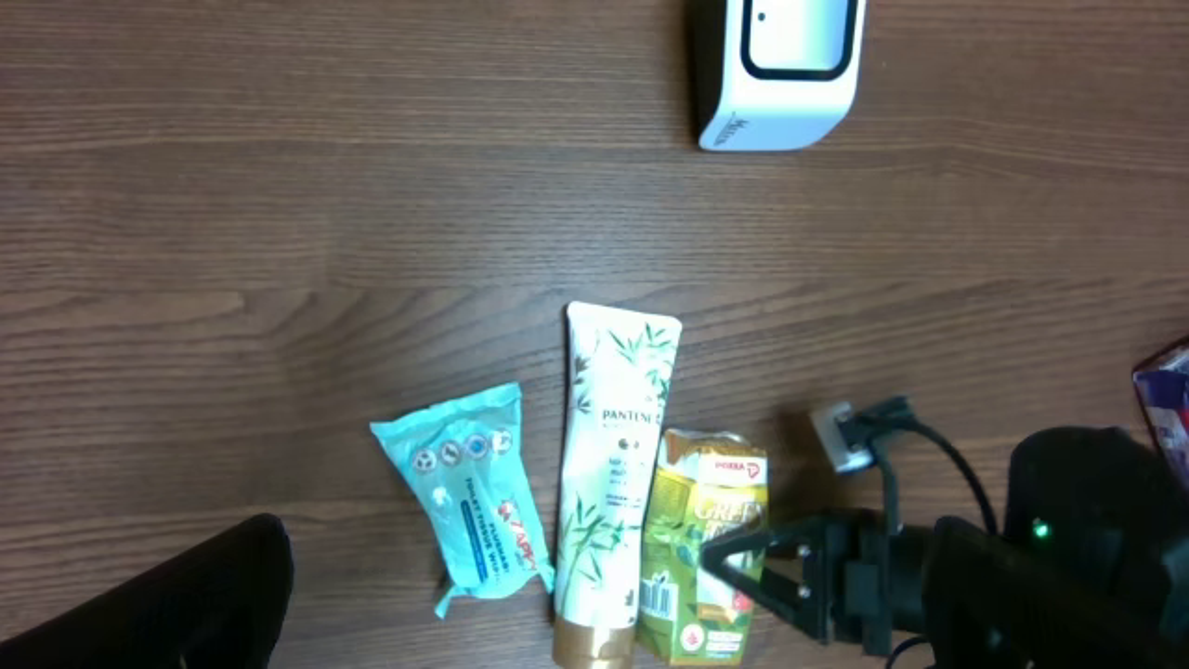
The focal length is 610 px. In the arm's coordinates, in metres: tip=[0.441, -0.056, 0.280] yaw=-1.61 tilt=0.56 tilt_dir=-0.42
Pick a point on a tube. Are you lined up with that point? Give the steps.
Tube: at (621, 341)
Spot straight below the gripper: (491, 419)
Gap right in the picture ≈ 0.079 m
Gap up in the picture ≈ 0.048 m
Picture right, in the arm's axes = (cos(yaw), sin(yaw)) = (cos(-1.61), sin(-1.61)) = (-0.039, -0.999)
Picture up, in the arm's axes = (-sin(yaw), cos(yaw)) = (0.999, -0.039)
Move = gap right * picture right + gap up * picture up = 0.079 * (-0.039, -0.999) + 0.048 * (0.999, -0.039) = (0.045, -0.081) m
New position = tip + move = (0.441, -0.056) + (0.045, -0.081) = (0.486, -0.137) m
Distance to move = sqrt(0.045^2 + (-0.081)^2) = 0.093 m
Lined up (within 0.02 m)? 0.093 >= 0.02, so no
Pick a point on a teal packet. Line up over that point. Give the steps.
Teal packet: at (452, 445)
Spot straight below the gripper: (491, 419)
Gap right in the picture ≈ -0.021 m
Gap up in the picture ≈ -0.014 m
Picture right, in the arm's axes = (cos(yaw), sin(yaw)) = (cos(-1.61), sin(-1.61)) = (-0.039, -0.999)
Picture up, in the arm's axes = (-sin(yaw), cos(yaw)) = (0.999, -0.039)
Move = gap right * picture right + gap up * picture up = -0.021 * (-0.039, -0.999) + (-0.014) * (0.999, -0.039) = (-0.013, 0.022) m
New position = tip + move = (0.441, -0.056) + (-0.013, 0.022) = (0.428, -0.034) m
Distance to move = sqrt((-0.013)^2 + 0.022^2) = 0.026 m
Already lined up (within 0.02 m)? 0.026 >= 0.02, so no
